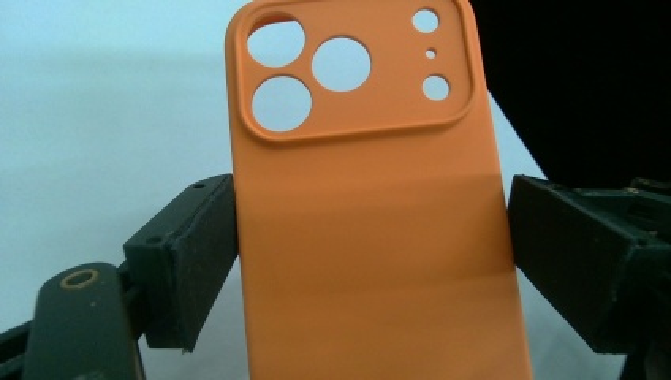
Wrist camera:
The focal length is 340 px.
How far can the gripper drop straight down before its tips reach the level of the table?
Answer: 9.1 centimeters
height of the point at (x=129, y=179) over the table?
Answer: 0.0 centimeters
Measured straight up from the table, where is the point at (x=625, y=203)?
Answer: 11.0 centimeters
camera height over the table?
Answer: 16.9 centimeters
